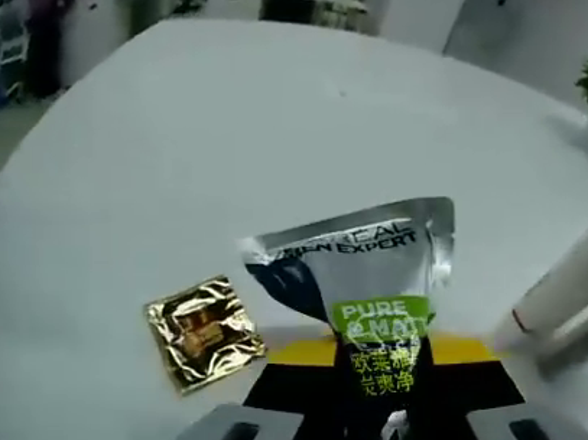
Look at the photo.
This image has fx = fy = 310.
Which is more close to camera, the white table seen at (x=171, y=139) or the spot at pixel (x=552, y=319)?
the spot at pixel (x=552, y=319)
distance from camera to the spot at pixel (x=291, y=69) (mm)? Roughly is fine.
501 millimeters
How far is the spot at pixel (x=392, y=283) from me, looking through this camera (mm)? Roughly is fine.
103 millimeters
Pick the farther one: the spot at pixel (x=525, y=123) or the spot at pixel (x=525, y=94).
the spot at pixel (x=525, y=94)
How far from the camera would you say the spot at pixel (x=205, y=352) is (mm)? Roughly is fine.
168 millimeters
What is the distance between the camera and the spot at pixel (x=396, y=13) (mm)? Roughly is fine.
2056 millimeters
The spot at pixel (x=291, y=69) is how far from the white table seen at (x=171, y=139) (mm)? Roughly is fine.
289 millimeters
